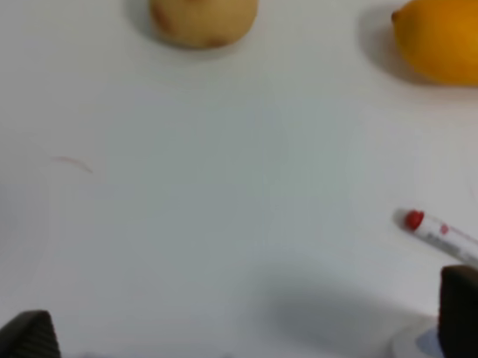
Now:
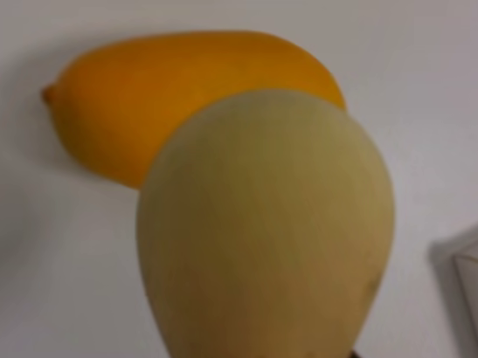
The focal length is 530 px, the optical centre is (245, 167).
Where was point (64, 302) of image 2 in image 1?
[380, 131]
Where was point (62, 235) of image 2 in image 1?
[385, 97]
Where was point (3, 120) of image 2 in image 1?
[369, 33]
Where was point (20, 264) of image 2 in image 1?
[363, 105]
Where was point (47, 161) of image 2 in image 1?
[385, 58]
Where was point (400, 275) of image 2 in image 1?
out of view
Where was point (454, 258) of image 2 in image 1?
out of view
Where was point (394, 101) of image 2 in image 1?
out of view
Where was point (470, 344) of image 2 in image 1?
out of view
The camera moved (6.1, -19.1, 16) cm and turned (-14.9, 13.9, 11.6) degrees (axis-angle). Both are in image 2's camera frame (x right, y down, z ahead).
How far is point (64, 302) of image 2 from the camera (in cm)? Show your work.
In image 1: (380, 131)
Lens distortion: small
With the camera's turn undone = (380, 131) rotated by (14.9, -13.9, -11.6) degrees = (228, -24)
Parallax in y = -24 - 302 = -326 px
Pixels from centre = -24 - 167 = -191 px
Depth = (focal length × move down - pixels from centre × move ahead) / parallax = (530 × (-19.1) - (-191) × 16) / (-326) = (-10123 - (-3056)) / (-326) = -7067 / (-326) = 21.7 cm
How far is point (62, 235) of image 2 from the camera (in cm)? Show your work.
In image 1: (385, 97)
Lens distortion: small
With the camera's turn undone = (385, 97) rotated by (14.9, -13.9, -11.6) degrees = (227, -62)
Parallax in y = -62 - 235 = -297 px
Pixels from centre = -62 - 167 = -229 px
Depth = (focal length × move down - pixels from centre × move ahead) / parallax = (530 × (-19.1) - (-229) × 16) / (-297) = (-10123 - (-3664)) / (-297) = -6459 / (-297) = 21.7 cm
